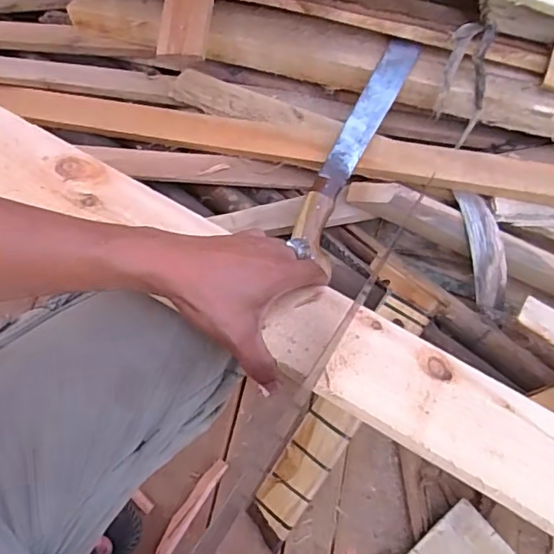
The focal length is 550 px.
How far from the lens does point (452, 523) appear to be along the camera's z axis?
596 millimetres

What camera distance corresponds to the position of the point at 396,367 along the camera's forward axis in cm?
42.3

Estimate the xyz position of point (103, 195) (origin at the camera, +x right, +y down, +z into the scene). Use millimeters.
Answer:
(-147, -69, 470)

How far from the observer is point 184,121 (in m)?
0.77

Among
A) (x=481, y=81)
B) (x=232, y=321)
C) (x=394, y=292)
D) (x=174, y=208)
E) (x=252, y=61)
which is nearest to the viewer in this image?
(x=232, y=321)

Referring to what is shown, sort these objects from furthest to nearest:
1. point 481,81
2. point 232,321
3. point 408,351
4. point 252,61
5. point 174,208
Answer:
1. point 252,61
2. point 481,81
3. point 174,208
4. point 408,351
5. point 232,321

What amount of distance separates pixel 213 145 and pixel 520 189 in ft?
1.29

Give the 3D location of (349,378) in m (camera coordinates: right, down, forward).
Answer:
(0.053, 0.074, 0.405)

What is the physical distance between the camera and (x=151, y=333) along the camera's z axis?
0.42 metres

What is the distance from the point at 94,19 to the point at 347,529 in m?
0.80

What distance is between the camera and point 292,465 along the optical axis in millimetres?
622

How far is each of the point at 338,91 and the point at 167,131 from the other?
252mm

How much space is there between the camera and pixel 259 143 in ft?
2.43

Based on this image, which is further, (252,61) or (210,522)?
(252,61)

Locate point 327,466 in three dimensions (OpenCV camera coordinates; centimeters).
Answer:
(5.6, 21.0, 61.1)

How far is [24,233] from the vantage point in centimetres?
32.5

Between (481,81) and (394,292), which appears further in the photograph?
(481,81)

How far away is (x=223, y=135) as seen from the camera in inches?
29.72

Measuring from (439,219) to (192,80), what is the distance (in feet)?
1.39

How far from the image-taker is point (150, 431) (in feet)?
1.38

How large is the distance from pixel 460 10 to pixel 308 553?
0.78 m

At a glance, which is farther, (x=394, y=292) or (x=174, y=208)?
(x=394, y=292)

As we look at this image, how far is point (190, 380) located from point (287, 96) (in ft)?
1.81
